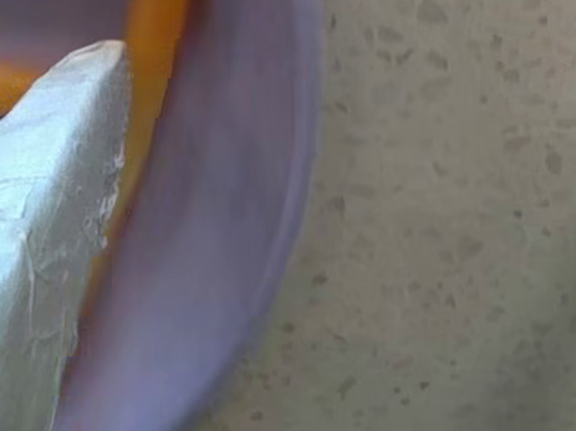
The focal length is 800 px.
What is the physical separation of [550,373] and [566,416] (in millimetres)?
13

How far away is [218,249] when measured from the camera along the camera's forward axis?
0.156 meters

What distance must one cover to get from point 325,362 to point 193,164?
5.0 cm

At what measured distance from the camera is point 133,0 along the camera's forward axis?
0.129 meters

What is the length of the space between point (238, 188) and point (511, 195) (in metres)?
0.050

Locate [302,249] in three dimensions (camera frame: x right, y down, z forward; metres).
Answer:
(0.003, 0.006, 0.153)

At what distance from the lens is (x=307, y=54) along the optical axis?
0.131 m

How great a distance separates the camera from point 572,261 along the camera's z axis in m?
0.150

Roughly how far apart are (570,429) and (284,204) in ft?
0.266

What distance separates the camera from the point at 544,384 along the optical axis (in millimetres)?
167

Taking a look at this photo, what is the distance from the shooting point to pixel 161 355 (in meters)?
0.170

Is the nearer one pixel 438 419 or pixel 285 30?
pixel 285 30

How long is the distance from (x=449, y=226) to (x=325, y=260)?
0.080ft

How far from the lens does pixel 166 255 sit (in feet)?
0.523

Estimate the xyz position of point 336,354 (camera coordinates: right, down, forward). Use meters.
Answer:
(0.010, 0.028, 0.166)

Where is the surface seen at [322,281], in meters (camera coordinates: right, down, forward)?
(0.007, 0.012, 0.157)

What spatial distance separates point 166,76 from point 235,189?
0.99 inches

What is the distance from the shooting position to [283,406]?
0.574ft

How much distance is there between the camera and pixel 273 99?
0.457 ft
